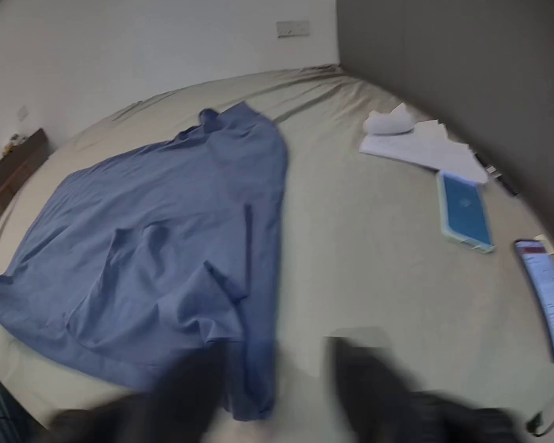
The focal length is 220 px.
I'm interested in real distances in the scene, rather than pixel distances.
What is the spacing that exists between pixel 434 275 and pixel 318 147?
0.266m

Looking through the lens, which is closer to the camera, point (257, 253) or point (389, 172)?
point (257, 253)

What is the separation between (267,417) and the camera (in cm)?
11.6

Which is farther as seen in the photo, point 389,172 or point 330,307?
point 389,172

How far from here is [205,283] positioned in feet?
0.523

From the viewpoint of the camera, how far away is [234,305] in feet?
0.552

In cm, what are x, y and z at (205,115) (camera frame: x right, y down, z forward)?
(-16.9, -25.4, 48.0)

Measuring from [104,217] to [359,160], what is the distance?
1.359ft

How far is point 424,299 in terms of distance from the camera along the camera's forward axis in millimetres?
162

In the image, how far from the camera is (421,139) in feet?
1.180

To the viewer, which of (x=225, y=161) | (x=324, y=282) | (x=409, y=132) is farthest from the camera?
(x=409, y=132)

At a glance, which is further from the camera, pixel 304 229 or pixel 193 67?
pixel 193 67

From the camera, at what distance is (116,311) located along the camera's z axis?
0.179m

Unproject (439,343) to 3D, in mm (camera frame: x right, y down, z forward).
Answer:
(134, 97, 132)

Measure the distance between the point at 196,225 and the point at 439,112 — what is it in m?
0.574

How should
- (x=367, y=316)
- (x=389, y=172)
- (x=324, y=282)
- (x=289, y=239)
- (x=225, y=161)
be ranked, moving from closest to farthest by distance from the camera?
(x=367, y=316)
(x=324, y=282)
(x=289, y=239)
(x=389, y=172)
(x=225, y=161)

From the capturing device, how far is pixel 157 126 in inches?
23.77

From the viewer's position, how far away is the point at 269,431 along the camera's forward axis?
10.8cm

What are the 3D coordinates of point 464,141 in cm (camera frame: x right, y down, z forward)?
(39.3, -18.2, 34.7)

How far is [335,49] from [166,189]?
128.6 cm

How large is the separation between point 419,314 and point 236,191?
24.3cm

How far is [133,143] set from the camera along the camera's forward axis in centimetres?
53.8

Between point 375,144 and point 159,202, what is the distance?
35.8 centimetres
